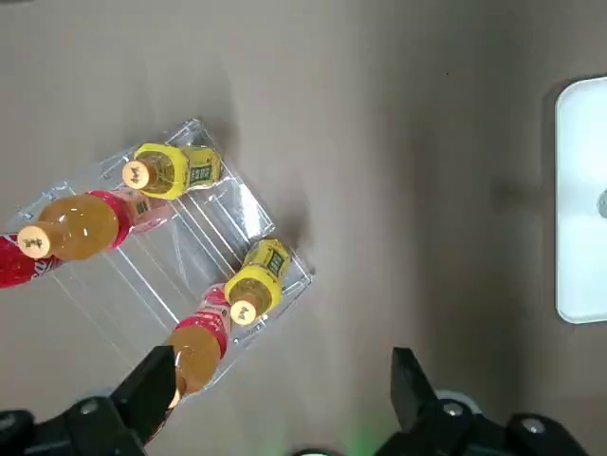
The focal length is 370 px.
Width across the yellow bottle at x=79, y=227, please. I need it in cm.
8.4
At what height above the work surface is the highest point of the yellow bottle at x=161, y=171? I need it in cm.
21.9
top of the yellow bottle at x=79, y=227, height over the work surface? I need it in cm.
29.5
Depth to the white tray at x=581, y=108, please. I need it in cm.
53.3
